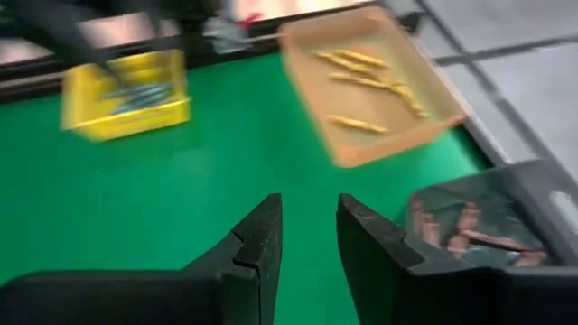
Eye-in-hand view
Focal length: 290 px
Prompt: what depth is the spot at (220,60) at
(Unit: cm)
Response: Around 50.6 centimetres

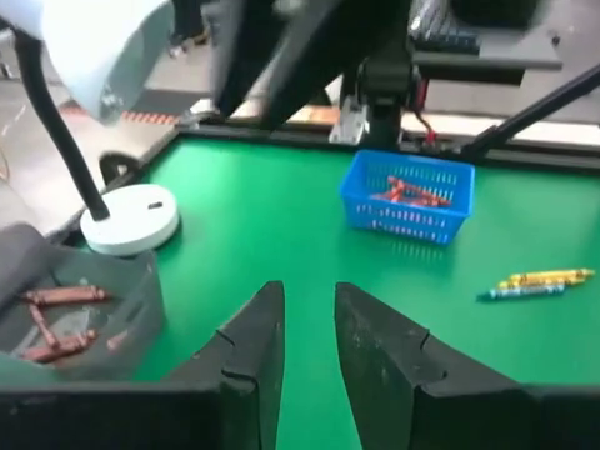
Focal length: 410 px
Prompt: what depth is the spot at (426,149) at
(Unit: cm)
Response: Around 65.0 centimetres

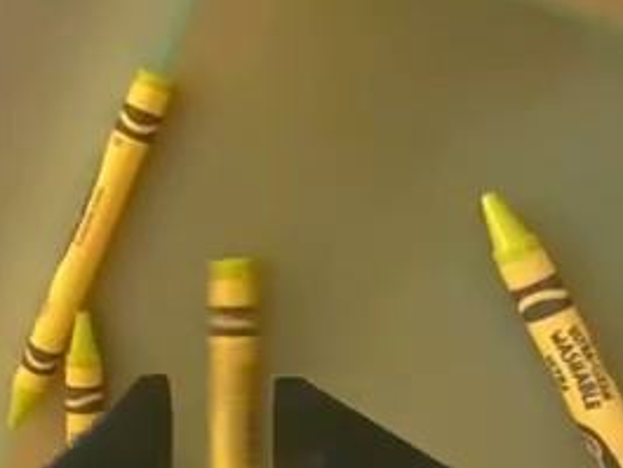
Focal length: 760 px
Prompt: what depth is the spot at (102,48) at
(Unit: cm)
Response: Around 16.8 centimetres

